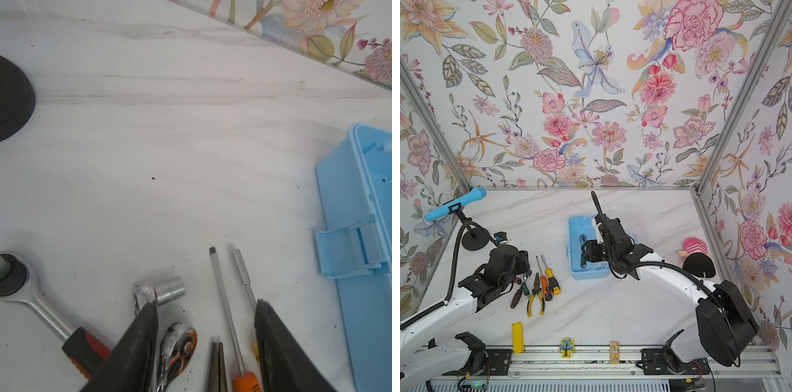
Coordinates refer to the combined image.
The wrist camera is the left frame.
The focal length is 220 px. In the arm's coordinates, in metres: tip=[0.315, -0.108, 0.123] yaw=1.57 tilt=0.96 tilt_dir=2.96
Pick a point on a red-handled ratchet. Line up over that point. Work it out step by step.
Red-handled ratchet: pixel (12, 282)
Going straight down, the gripper lands at: (172, 314)
Error right in the picture ≈ -0.121 m
Error up in the picture ≈ 0.020 m
Picture right, in the arm's axes = (cos(yaw), sin(yaw)) = (cos(1.57), sin(1.57)) = (0.001, 1.000)
Picture up, in the arm's axes = (-sin(yaw), cos(yaw)) = (-1.000, 0.001)
Move = error right * picture right + error up * picture up = -0.121 * (0.001, 1.000) + 0.020 * (-1.000, 0.001) = (-0.020, -0.121) m
Target = tip + move = (0.315, -0.108) + (-0.020, -0.121) = (0.295, -0.229) m
Distance to move = sqrt((-0.020)^2 + (-0.121)^2) = 0.123 m
Lined up already (within 0.02 m)? 0.123 >= 0.02, so no
